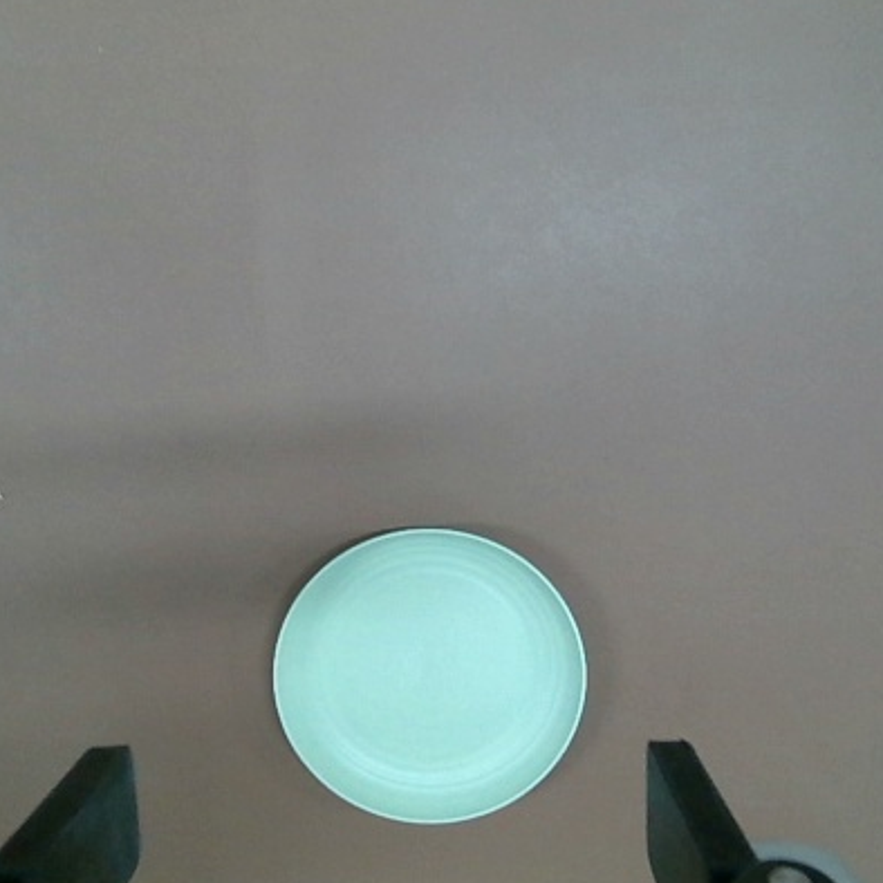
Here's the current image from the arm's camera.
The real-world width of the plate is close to 224 millimetres.
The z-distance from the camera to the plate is 637 millimetres.
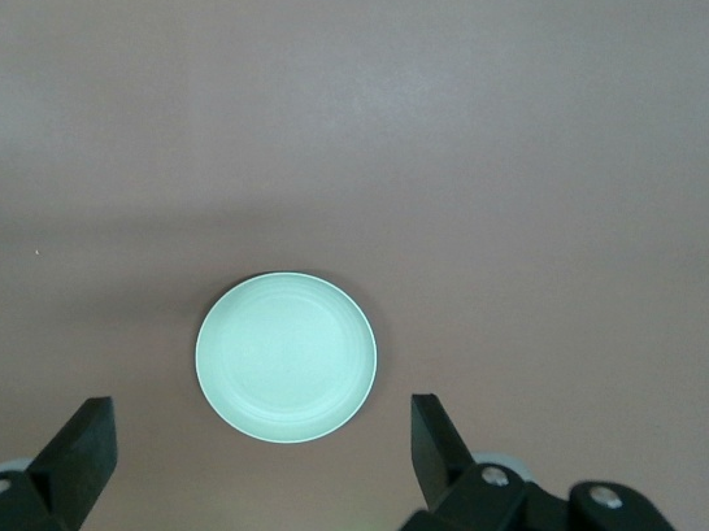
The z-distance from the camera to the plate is 636 millimetres.
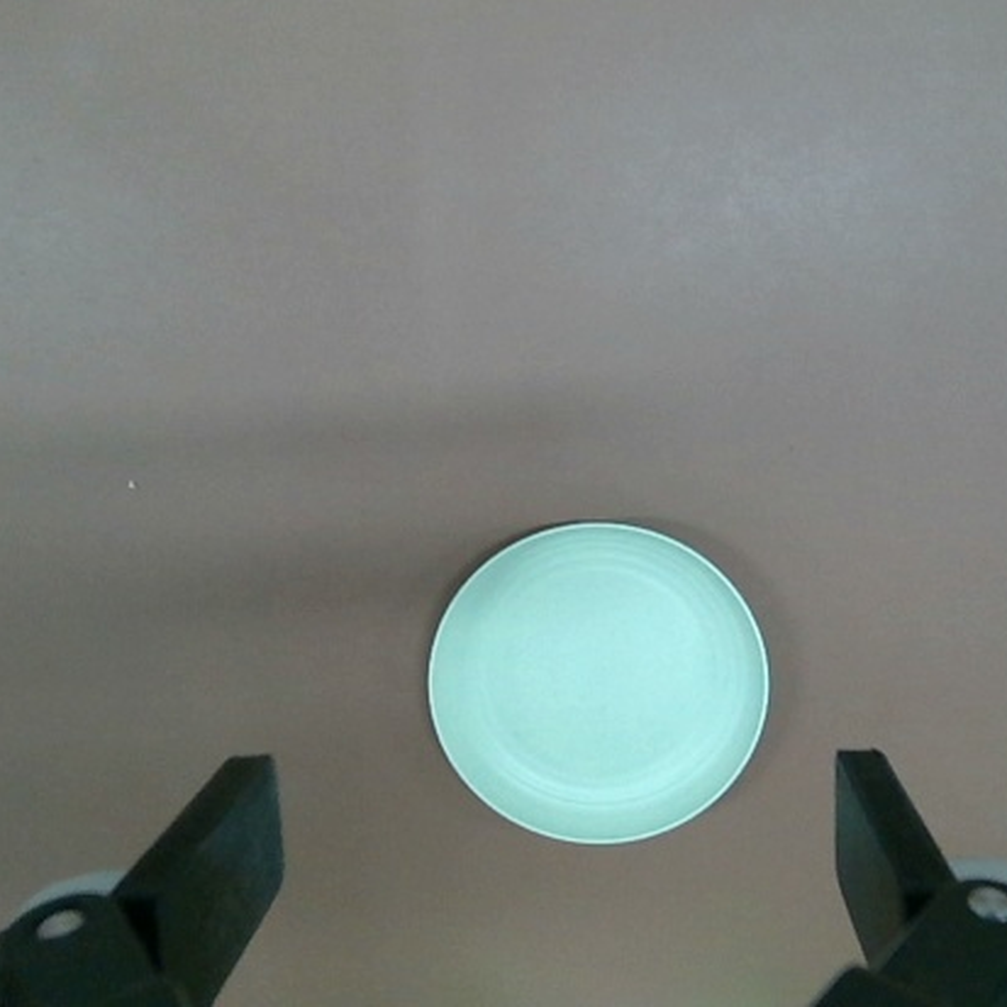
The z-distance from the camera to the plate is 635 millimetres.
